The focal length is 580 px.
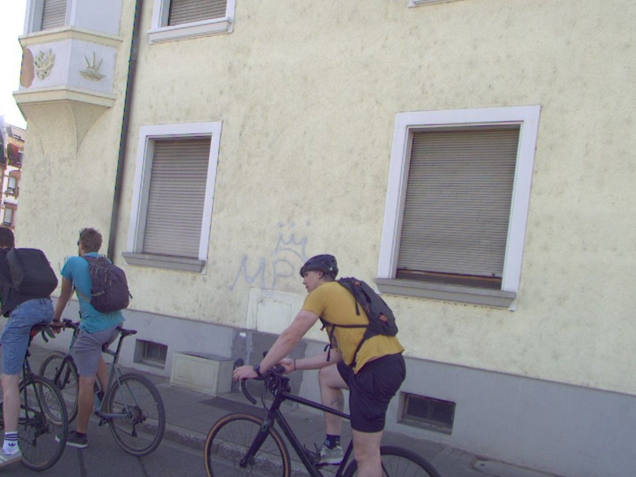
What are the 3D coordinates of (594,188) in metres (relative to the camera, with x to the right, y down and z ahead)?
(2.73, -0.46, 6.26)

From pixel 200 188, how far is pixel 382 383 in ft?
18.4

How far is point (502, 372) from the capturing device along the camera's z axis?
6355mm

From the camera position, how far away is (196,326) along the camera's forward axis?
309 inches

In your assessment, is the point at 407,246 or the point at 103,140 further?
the point at 103,140

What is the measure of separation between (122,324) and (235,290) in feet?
9.54

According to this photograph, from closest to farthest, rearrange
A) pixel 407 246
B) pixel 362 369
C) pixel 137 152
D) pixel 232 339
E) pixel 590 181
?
pixel 362 369, pixel 590 181, pixel 407 246, pixel 232 339, pixel 137 152

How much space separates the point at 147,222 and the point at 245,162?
6.40 feet

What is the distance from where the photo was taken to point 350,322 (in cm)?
359

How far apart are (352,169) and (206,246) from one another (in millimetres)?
2304

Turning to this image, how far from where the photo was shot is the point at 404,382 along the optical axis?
3556 mm

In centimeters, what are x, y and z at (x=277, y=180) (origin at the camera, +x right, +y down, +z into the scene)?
(-55, -74, 770)

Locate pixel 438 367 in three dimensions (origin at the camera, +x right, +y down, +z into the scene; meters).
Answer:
(1.32, 1.38, 6.53)

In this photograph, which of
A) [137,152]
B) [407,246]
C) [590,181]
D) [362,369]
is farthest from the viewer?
[137,152]

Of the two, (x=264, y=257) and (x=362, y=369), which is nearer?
(x=362, y=369)

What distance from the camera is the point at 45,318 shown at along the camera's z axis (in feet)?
13.4

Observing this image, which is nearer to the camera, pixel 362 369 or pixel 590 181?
pixel 362 369

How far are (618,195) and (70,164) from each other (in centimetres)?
781

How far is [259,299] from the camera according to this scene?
761 cm

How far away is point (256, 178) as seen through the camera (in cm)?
780

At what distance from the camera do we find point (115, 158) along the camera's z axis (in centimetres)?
895

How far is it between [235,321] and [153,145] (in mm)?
3079

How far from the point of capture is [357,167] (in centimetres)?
730
